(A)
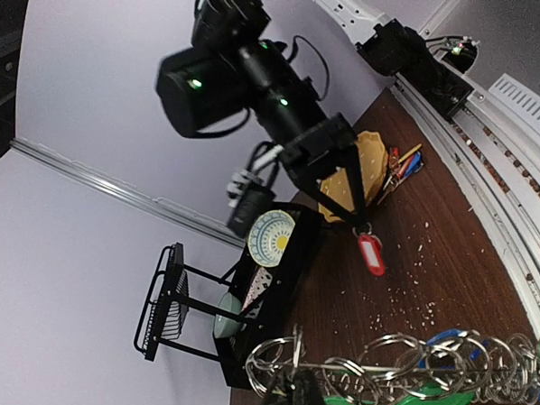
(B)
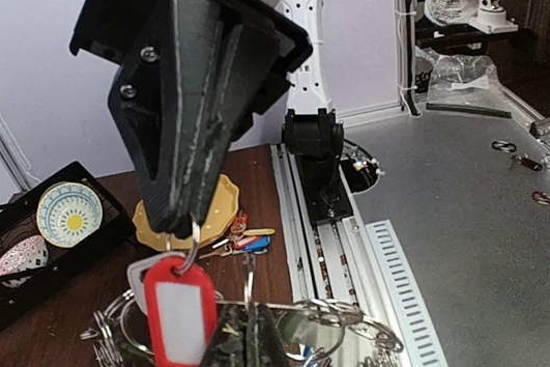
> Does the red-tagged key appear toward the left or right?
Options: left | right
left
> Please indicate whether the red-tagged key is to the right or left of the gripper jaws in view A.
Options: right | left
right
